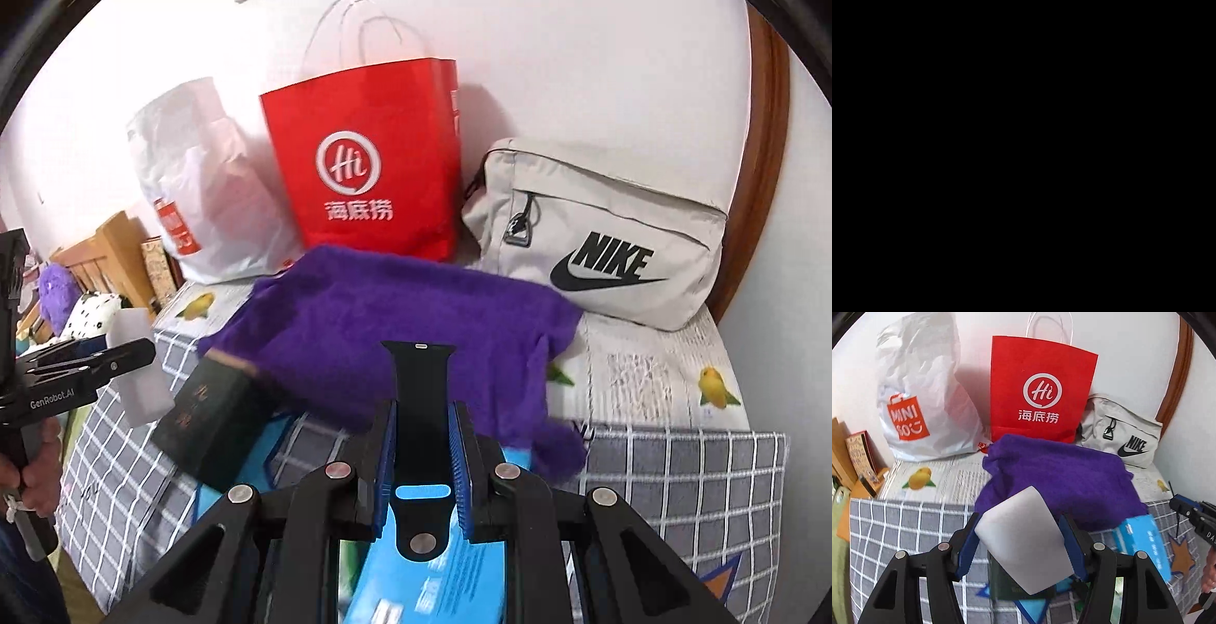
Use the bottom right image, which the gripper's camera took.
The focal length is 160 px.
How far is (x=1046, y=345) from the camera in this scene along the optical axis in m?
0.240

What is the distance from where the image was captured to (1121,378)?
40.4cm

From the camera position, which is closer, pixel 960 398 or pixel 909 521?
pixel 909 521

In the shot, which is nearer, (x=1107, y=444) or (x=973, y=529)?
(x=973, y=529)

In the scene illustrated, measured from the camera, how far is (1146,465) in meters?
0.437

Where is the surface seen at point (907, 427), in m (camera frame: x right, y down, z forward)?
(-0.224, -0.081, 0.233)

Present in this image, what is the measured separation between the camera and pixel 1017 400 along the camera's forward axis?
0.328 m

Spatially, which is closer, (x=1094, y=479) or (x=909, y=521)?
(x=909, y=521)

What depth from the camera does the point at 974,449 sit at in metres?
0.359

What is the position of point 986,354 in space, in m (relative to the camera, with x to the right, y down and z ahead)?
(-0.097, -0.308, 0.331)

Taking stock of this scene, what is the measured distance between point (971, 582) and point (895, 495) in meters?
0.241

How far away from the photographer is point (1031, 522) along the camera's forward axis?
0.097m

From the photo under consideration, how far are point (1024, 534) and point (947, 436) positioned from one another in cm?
26.7

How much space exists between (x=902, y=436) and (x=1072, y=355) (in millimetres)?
392

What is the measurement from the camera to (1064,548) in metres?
0.104

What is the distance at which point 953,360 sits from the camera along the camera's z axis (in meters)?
0.202

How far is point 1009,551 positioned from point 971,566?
0.150 metres

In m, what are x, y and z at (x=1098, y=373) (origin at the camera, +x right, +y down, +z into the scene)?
(0.238, -0.307, 0.394)

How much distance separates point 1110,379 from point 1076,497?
0.419m

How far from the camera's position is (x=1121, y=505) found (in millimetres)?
307

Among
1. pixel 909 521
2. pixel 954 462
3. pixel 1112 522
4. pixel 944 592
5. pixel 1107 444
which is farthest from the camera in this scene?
pixel 1107 444

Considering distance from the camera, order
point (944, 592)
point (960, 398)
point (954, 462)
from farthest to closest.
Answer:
point (954, 462)
point (960, 398)
point (944, 592)

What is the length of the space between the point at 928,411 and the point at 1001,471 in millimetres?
180
